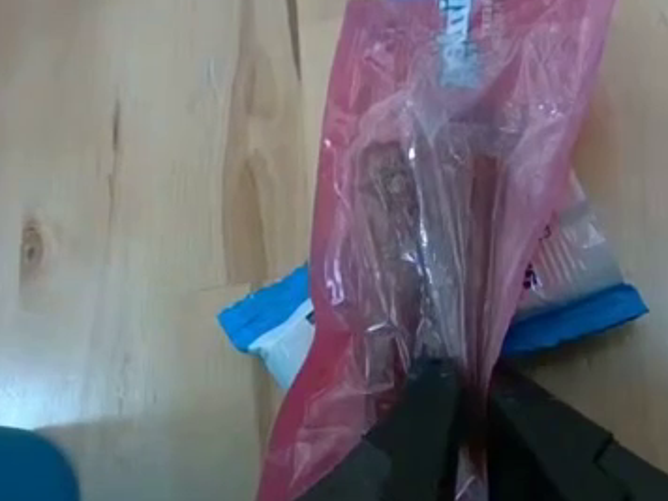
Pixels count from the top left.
Which direction, left or right, should a viewer glance to move from the pink packet seen at [438, 259] over to the blue-and-white bar seen at [561, 304] in this picture?
Answer: Right.
From the camera's view, can you rule out the pink packet seen at [438, 259] being to the left of the blue-and-white bar seen at [561, 304]?
Answer: No.
